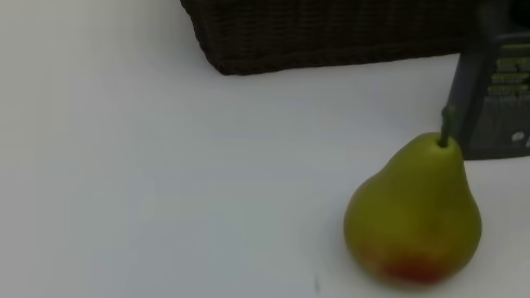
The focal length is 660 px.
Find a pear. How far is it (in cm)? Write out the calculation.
Position in the image: (411, 225)
Endpoints: (364, 269), (466, 177)
Size in pixels = sqrt((466 - 364)^2 + (269 - 177)^2) = 137 px
Actual size: about 7.1 cm
Depth = focal length * actual size / size in pixels = 660 * 7.1 / 137 = 34.2 cm
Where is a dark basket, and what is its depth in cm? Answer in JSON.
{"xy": [259, 21], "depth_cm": 45.3}
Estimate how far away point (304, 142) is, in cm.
44.0
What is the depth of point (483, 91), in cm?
37.6
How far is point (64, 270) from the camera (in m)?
0.38
